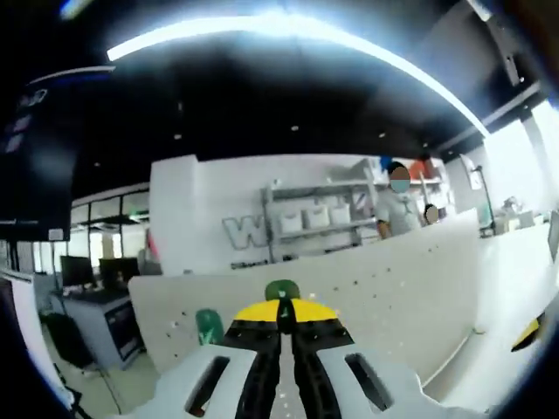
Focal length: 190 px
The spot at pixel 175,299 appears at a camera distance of 0.5 ft.
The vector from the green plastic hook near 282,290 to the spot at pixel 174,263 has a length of 8.3 ft.
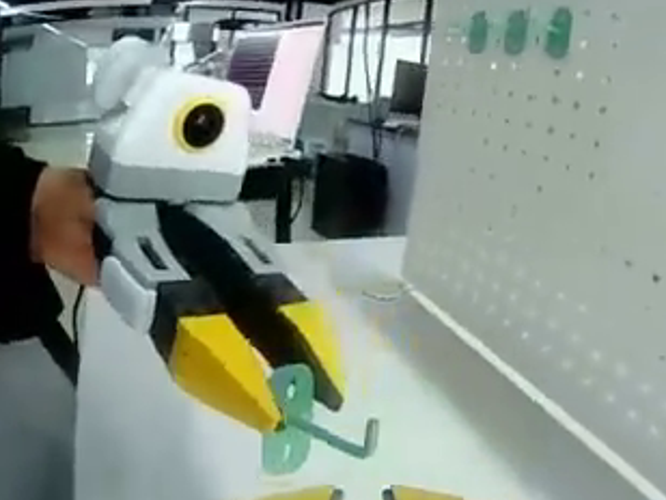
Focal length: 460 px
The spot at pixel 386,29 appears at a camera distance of 15.9 ft.
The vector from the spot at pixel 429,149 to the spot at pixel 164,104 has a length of 1.2 ft.
